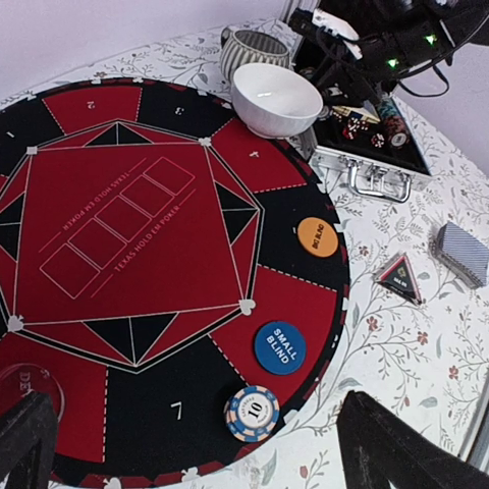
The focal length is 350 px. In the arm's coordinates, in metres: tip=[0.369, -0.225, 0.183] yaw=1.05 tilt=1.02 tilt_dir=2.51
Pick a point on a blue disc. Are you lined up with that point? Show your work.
Blue disc: at (280, 347)
Going straight down, the gripper lands at: (157, 428)
Offset right in the image ≈ 0.104 m
Offset up in the image ≈ 0.069 m
Image right, in the arm's axes = (cos(yaw), sin(yaw)) = (cos(1.05), sin(1.05)) = (0.498, 0.867)
Image up, in the arm's axes = (-sin(yaw), cos(yaw)) = (-0.867, 0.498)
Move = offset right × image right + offset up × image up = 0.104 × (0.498, 0.867) + 0.069 × (-0.867, 0.498) = (-0.008, 0.125) m
New position = tip + move = (0.369, -0.225) + (-0.008, 0.125) = (0.361, -0.100) m
Length of the move = √((-0.008)² + 0.125²) = 0.125 m
Lined up (within 0.02 m)? 0.125 ≥ 0.02, so no
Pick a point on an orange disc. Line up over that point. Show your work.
Orange disc: at (317, 237)
Going straight down, the gripper lands at: (157, 428)
Offset right in the image ≈ 0.162 m
Offset up in the image ≈ 0.188 m
Image right, in the arm's axes = (cos(yaw), sin(yaw)) = (cos(1.05), sin(1.05)) = (0.498, 0.867)
Image up, in the arm's axes = (-sin(yaw), cos(yaw)) = (-0.867, 0.498)
Move = offset right × image right + offset up × image up = 0.162 × (0.498, 0.867) + 0.188 × (-0.867, 0.498) = (-0.082, 0.234) m
New position = tip + move = (0.369, -0.225) + (-0.082, 0.234) = (0.287, 0.009) m
Length of the move = √((-0.082)² + 0.234²) = 0.248 m
Already lined up (within 0.02 m)? 0.248 ≥ 0.02, so no
